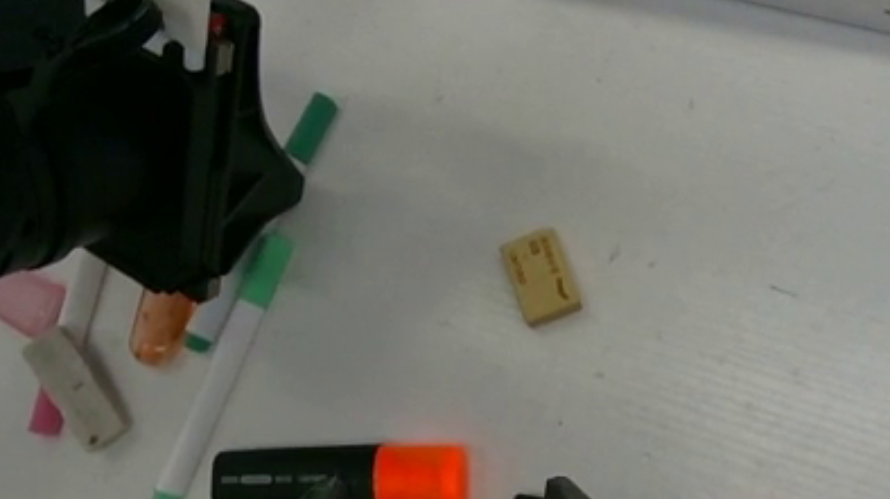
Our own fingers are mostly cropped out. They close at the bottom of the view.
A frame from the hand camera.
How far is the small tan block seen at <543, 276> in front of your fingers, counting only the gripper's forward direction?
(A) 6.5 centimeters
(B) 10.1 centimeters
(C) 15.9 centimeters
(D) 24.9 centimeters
(C)
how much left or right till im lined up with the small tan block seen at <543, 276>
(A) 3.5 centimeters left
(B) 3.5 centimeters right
(B)
